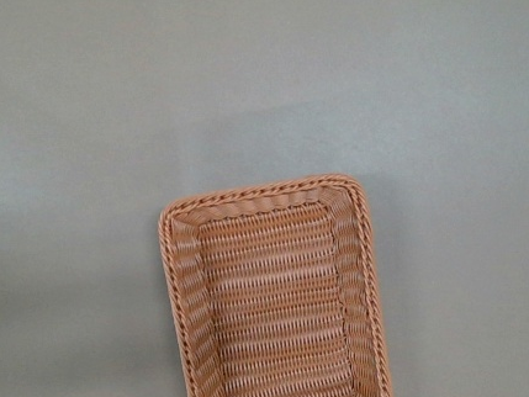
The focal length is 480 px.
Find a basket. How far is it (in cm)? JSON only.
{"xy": [269, 264], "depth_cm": 61.9}
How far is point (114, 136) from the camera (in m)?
0.601
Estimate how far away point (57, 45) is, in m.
0.588
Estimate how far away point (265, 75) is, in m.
0.594
